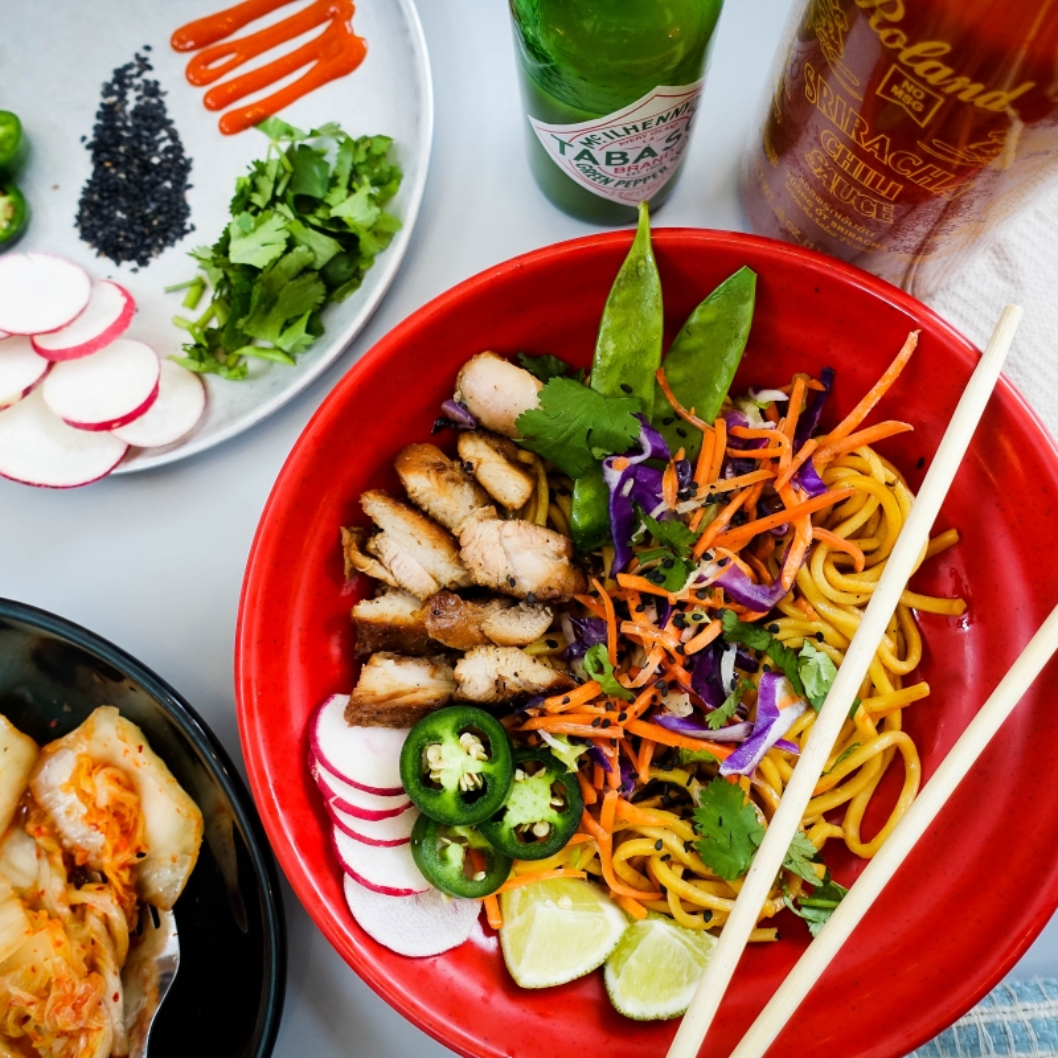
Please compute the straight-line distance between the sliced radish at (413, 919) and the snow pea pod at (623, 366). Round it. 15 cm
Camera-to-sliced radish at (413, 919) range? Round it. 30 cm
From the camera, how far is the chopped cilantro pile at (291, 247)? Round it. 34 cm
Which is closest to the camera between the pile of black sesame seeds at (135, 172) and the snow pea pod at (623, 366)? the snow pea pod
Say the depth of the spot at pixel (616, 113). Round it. 28 cm
